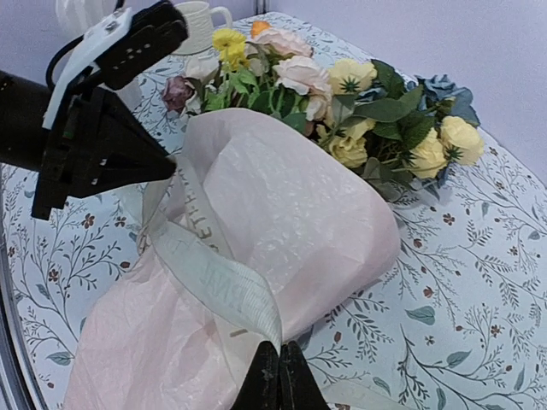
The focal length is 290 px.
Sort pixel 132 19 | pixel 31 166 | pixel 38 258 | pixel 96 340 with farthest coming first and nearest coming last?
pixel 38 258 → pixel 96 340 → pixel 31 166 → pixel 132 19

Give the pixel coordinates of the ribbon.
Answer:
(223, 286)

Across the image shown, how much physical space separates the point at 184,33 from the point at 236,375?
19.1cm

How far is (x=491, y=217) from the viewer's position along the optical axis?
1.005 ft

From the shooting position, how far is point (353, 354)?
225mm

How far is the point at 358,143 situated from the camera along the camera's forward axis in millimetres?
275

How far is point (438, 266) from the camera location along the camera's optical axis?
27.2 centimetres

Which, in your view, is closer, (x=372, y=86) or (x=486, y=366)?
(x=486, y=366)

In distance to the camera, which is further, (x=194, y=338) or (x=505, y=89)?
(x=505, y=89)

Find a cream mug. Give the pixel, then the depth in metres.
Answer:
(202, 20), 0.455 metres

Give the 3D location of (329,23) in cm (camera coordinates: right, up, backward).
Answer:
(12.0, 39.5, -55.0)

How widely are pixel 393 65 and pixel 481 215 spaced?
339mm

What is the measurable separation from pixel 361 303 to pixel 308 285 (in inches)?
3.80

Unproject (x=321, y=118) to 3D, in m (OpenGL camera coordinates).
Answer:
(0.051, 0.091, -0.302)

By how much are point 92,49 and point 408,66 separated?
525 mm

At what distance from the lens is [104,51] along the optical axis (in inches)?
4.38

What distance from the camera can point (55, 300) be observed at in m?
0.24

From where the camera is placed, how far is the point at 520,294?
0.810 feet

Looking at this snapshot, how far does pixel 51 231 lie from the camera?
28.2cm
